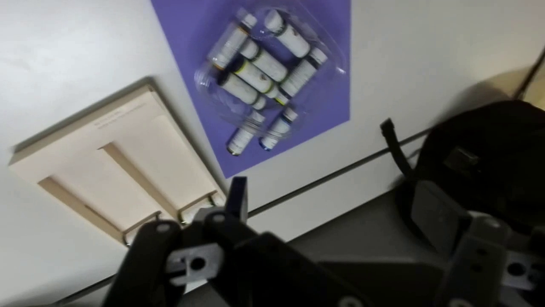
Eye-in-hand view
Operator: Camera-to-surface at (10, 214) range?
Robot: 41.6 centimeters.
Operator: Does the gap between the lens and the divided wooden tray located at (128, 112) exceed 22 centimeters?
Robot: Yep.
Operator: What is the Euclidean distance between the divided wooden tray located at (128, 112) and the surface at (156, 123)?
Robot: 5.0 centimeters.
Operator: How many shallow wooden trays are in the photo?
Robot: There is one shallow wooden tray.
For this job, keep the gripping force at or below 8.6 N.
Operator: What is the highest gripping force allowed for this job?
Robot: 8.6 N
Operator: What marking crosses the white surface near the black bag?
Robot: A straight dark line runs across it.
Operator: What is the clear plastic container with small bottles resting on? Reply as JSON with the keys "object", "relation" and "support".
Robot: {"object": "clear plastic container", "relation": "on", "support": "purple sheet"}
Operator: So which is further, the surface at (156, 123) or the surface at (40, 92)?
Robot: The surface at (156, 123).
